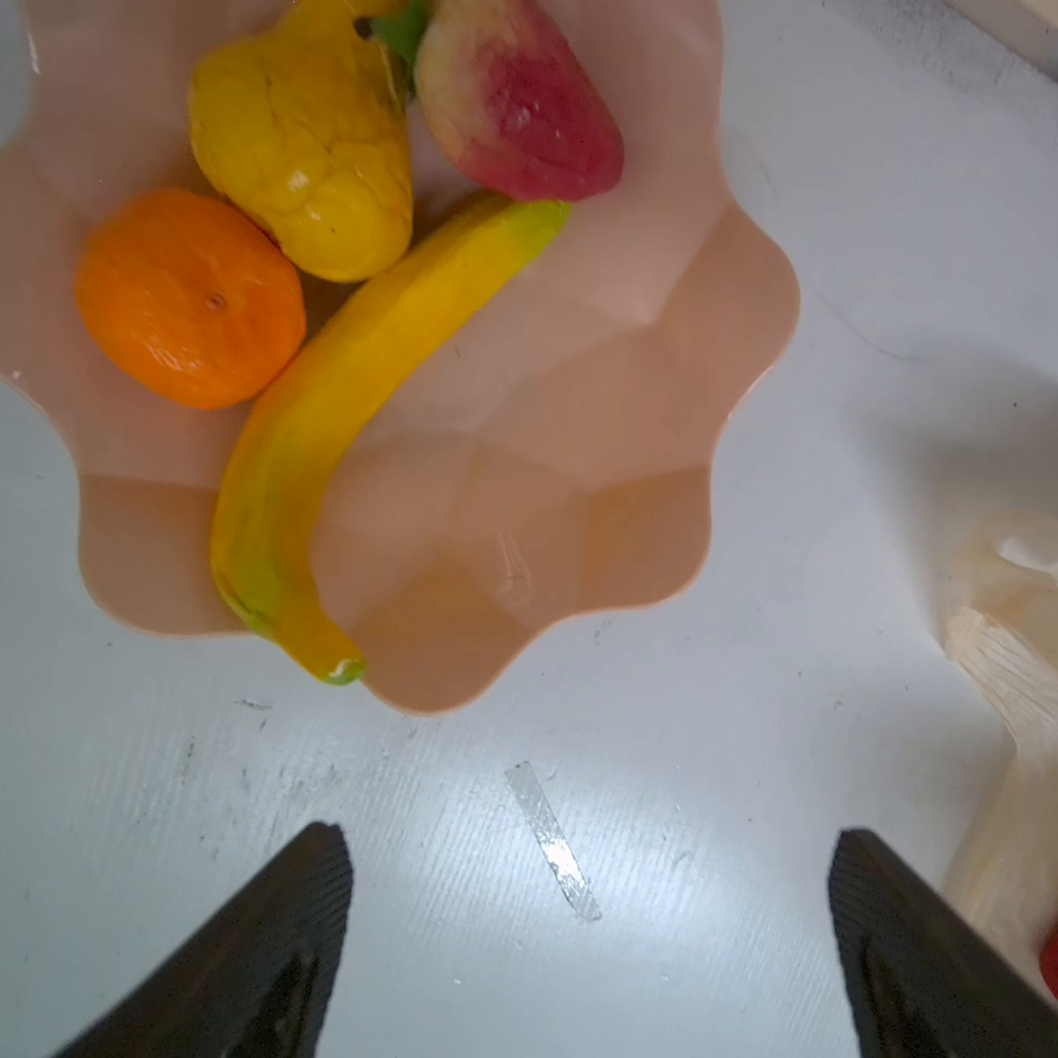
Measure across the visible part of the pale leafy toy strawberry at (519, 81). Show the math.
True span ≈ 5.1 cm
Edge pixels: (435, 139), (569, 47)
Span in the image = √((569 − 435)² + (139 − 47)²) = 163 px
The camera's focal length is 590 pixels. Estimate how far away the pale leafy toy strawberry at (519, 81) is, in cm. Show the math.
Distance from the camera = focal length × true span / span in the image = 590 × 5.1 / 163 = 18.5 cm
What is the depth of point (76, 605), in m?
0.230
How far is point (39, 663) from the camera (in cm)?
23.0
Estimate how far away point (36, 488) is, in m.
0.222
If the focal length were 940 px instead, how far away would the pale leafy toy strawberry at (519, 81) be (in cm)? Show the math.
Distance from the camera = focal length × true span / span in the image = 940 × 5.1 / 163 = 29.4 cm
